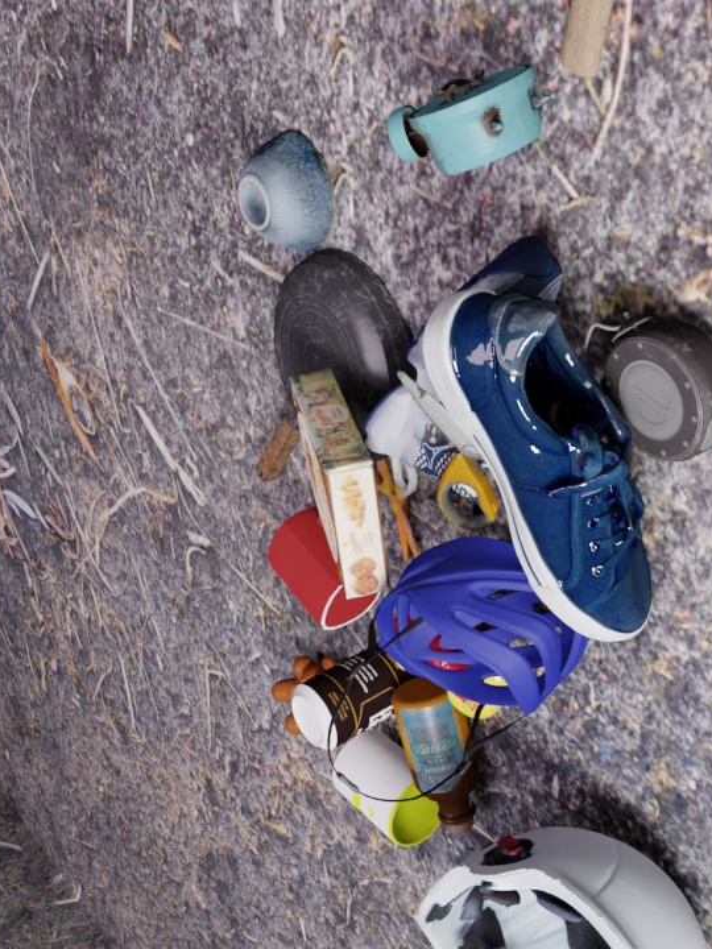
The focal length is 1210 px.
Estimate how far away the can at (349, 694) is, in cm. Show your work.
Edges: (299, 729), (396, 663)
Physical size parallel to the image plane: about 11.9 cm
Size in the image = sqrt((396 - 299)^2 + (729 - 663)^2) = 117 px
Distance = focal length * physical size / size in the image = 1210 * 11.9 / 117 = 123.1 cm
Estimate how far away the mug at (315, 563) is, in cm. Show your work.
Edges: (283, 521), (354, 621)
Physical size parallel to the image plane: about 12.4 cm
Size in the image = sqrt((354 - 283)^2 + (621 - 521)^2) = 123 px
Distance = focal length * physical size / size in the image = 1210 * 12.4 / 123 = 122.0 cm
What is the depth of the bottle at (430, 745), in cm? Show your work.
Edges: (415, 676), (468, 830)
Physical size parallel to the image plane: about 16.1 cm
Size in the image = sqrt((468 - 415)^2 + (830 - 676)^2) = 163 px
Distance = focal length * physical size / size in the image = 1210 * 16.1 / 163 = 119.5 cm
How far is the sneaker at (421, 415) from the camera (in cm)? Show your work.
Edges: (530, 236), (452, 523)
Physical size parallel to the image plane: about 22.7 cm
Size in the image = sqrt((530 - 452)^2 + (523 - 236)^2) = 297 px
Distance = focal length * physical size / size in the image = 1210 * 22.7 / 297 = 92.5 cm
